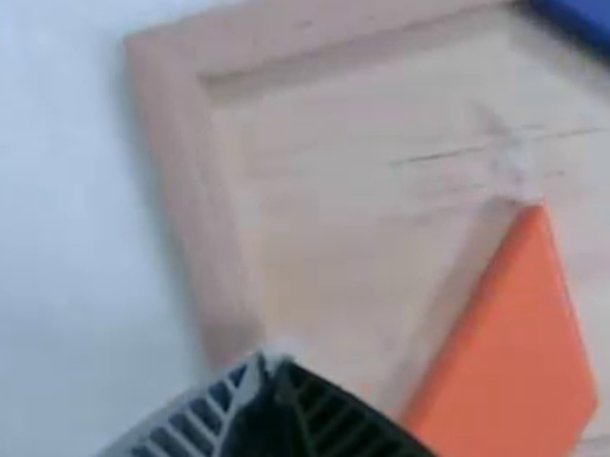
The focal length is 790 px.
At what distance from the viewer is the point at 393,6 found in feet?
0.415

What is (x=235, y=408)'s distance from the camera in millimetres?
110

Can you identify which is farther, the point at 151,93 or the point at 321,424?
the point at 151,93

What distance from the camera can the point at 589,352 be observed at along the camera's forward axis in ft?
0.433

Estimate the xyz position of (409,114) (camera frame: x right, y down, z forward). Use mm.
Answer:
(17, -19, 129)

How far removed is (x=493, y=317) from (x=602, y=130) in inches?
1.38

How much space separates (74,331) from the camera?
0.450 ft

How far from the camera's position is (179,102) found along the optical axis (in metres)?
0.131

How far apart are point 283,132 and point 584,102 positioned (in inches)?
1.91

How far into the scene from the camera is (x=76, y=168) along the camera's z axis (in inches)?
5.24

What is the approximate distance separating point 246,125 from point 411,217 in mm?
31

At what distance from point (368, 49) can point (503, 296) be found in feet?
0.152

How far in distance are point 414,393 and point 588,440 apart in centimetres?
3.0

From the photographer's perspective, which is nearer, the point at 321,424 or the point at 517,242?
the point at 321,424

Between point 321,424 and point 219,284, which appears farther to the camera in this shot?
point 219,284

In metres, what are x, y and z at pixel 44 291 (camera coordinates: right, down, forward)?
(-0.045, 0.011, 0.136)

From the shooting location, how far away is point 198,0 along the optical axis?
128mm

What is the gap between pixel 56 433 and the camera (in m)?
0.140

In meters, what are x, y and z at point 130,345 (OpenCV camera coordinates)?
(-0.030, 0.020, 0.137)

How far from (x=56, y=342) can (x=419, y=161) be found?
0.069 meters

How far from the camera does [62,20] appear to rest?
130 mm
